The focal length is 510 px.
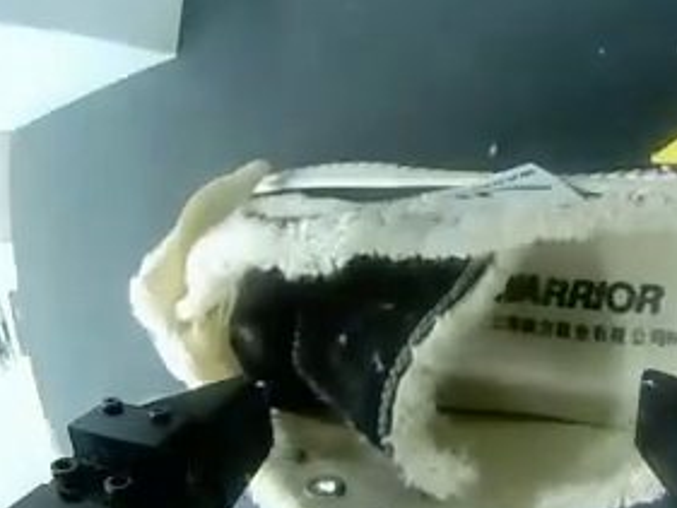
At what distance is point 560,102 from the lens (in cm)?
15.2

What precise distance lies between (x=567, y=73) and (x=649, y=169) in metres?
0.043

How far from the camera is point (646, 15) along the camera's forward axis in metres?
0.129

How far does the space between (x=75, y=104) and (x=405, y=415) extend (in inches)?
15.17

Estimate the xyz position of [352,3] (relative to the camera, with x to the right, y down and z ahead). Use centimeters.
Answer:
(0.3, -10.6, 19.9)

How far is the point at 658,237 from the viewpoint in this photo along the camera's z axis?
11.7 centimetres

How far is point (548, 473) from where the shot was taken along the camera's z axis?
11.3 centimetres

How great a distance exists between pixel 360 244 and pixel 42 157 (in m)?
0.448

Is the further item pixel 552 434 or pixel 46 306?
pixel 46 306

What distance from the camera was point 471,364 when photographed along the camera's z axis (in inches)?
5.99

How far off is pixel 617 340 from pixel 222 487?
10.9cm

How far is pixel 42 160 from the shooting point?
0.430 meters

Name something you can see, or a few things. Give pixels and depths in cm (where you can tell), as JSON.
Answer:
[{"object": "insole", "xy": [630, 335], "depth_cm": 12.4}, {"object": "tongue", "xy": [367, 335]}]

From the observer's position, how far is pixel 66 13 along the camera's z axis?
213mm

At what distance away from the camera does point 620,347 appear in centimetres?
12.6

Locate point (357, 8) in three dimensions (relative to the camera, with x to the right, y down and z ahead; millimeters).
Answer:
(5, -103, 197)

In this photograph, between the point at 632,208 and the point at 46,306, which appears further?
the point at 46,306

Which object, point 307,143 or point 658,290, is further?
point 307,143
